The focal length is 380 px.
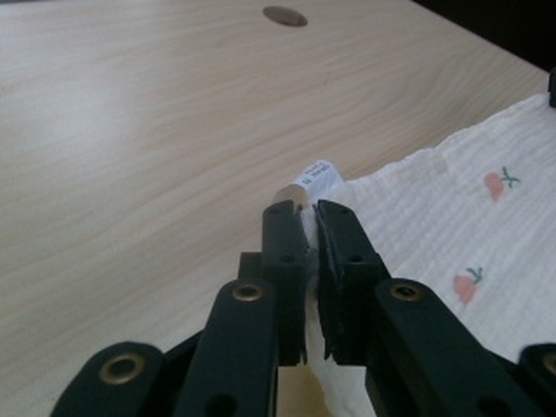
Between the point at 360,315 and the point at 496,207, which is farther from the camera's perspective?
the point at 496,207

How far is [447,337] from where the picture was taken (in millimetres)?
59

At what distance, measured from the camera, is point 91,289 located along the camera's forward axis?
158 millimetres

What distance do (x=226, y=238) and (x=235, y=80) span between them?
6.02 inches

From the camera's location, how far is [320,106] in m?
0.297

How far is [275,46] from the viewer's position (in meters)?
0.348

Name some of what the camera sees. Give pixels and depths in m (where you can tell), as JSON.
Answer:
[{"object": "small white label", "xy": [318, 178]}, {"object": "cloth", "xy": [501, 235], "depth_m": 0.216}]

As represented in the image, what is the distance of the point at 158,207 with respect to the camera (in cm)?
19.5

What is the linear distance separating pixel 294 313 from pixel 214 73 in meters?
0.255

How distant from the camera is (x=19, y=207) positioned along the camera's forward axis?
175mm

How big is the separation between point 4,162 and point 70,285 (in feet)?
0.278

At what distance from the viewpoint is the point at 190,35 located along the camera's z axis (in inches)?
12.76

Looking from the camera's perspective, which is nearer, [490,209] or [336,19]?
[490,209]

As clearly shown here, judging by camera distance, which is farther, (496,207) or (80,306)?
(496,207)

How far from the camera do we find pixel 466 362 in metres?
0.054

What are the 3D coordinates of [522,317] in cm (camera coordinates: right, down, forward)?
(12.7, 5.6, 19.7)

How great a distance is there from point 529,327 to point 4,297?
244 millimetres

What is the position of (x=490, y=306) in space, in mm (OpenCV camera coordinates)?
(108, 50, 193)
